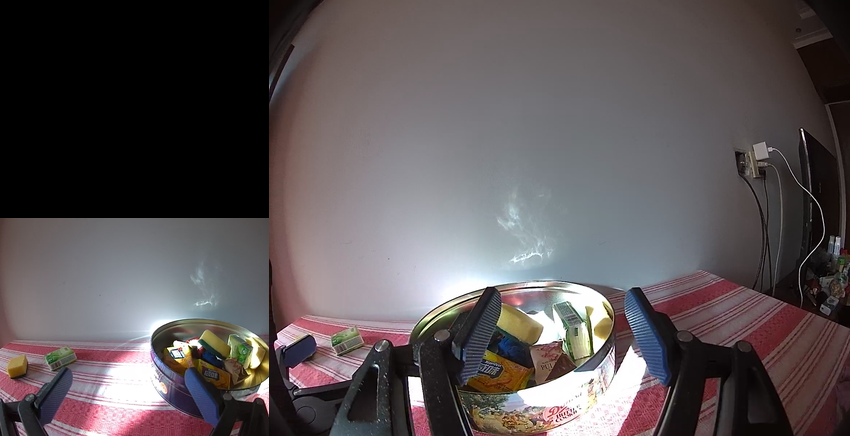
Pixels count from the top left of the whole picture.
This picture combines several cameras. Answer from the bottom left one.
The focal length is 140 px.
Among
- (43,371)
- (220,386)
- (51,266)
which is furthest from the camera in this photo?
(51,266)

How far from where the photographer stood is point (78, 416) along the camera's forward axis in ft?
0.533

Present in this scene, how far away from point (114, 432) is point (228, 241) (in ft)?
1.653

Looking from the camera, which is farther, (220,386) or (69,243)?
(69,243)

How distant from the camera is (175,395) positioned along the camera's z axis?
0.536 ft

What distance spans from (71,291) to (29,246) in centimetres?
27.2

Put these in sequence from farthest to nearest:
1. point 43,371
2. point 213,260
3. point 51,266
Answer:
point 51,266 > point 213,260 > point 43,371

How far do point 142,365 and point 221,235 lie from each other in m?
0.412

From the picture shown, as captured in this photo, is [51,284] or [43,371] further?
[51,284]

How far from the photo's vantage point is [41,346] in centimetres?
38.7

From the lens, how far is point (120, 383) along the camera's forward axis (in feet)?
0.780

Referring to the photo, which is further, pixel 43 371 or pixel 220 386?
pixel 43 371

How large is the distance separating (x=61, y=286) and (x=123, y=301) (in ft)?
0.686

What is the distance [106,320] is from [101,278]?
0.415ft

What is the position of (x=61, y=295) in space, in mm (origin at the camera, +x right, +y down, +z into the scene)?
(-230, -102, 381)

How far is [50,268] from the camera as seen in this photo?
350mm

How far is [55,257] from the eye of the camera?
0.337m

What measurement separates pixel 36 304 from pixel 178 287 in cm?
47.9

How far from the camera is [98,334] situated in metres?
0.419

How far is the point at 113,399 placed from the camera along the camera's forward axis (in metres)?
0.200

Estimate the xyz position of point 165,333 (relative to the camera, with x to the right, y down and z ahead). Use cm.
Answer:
(7.3, 1.4, 31.0)

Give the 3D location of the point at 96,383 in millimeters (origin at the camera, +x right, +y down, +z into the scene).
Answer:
(-72, 109, 235)

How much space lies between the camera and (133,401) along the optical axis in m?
0.195
